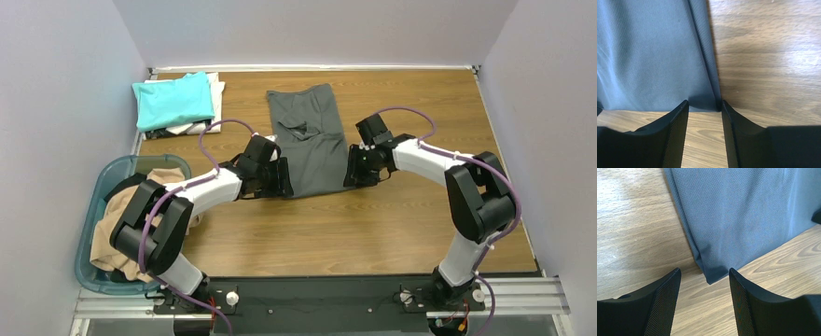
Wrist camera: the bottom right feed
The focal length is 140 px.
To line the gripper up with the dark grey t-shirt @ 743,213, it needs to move 4.5 centimeters right.
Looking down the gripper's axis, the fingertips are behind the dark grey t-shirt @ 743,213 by 5.3 centimeters.
